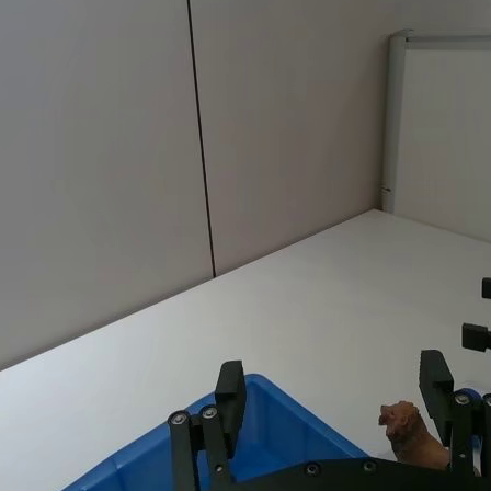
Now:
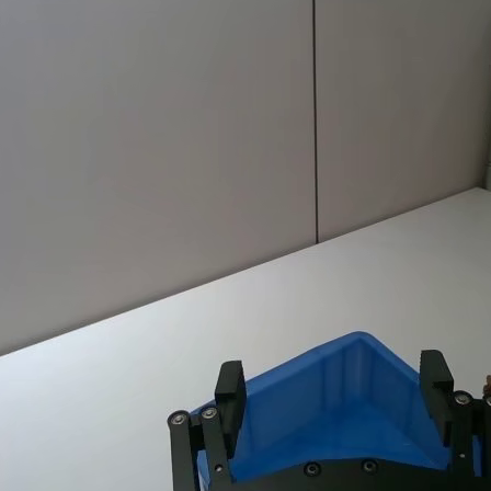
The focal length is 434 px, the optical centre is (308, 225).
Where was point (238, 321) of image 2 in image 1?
[123, 374]
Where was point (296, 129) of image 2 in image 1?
[182, 161]
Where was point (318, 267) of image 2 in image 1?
[215, 304]
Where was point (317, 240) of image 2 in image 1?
[214, 274]
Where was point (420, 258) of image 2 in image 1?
[319, 285]
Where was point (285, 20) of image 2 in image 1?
[162, 48]
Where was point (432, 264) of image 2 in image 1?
[331, 290]
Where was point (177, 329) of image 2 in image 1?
[49, 392]
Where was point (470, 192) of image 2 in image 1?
[367, 214]
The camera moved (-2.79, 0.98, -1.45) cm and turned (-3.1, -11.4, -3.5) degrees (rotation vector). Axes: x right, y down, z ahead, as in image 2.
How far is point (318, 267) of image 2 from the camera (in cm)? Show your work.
In image 1: (215, 304)
Lens distortion: small
Without the rotation = (215, 304) rotated by (3.1, 11.4, 3.5) degrees = (299, 275)
Shift in x = 299 − 318 = -19 px
Pixels from centre = 299 − 308 = -9 px
Depth = (focal length × move right − pixels from centre × move ahead) / shift = (434 × (-2.79) − (-9) × (-1.45)) / (-19) = (-1210.86 − 13.05) / (-19) = -1223.91 / (-19) = 64.4 cm
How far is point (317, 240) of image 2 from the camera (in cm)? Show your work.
In image 1: (214, 274)
Lens distortion: small
Without the rotation = (214, 274) rotated by (3.1, 11.4, 3.5) degrees = (300, 246)
Shift in x = 300 − 317 = -17 px
Pixels from centre = 300 − 308 = -8 px
Depth = (focal length × move right − pixels from centre × move ahead) / shift = (434 × (-2.79) − (-8) × (-1.45)) / (-17) = (-1210.86 − 11.6) / (-17) = -1222.46 / (-17) = 71.9 cm
